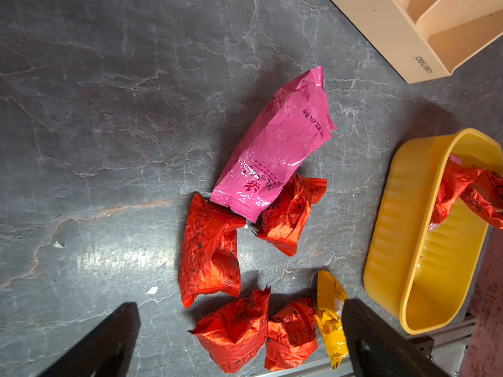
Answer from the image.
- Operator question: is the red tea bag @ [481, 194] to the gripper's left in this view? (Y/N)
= N
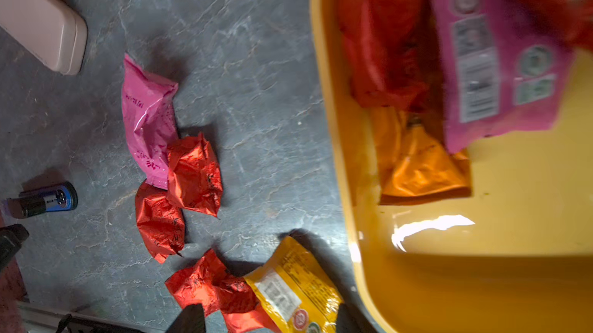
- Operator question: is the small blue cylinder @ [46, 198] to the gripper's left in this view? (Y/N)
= Y
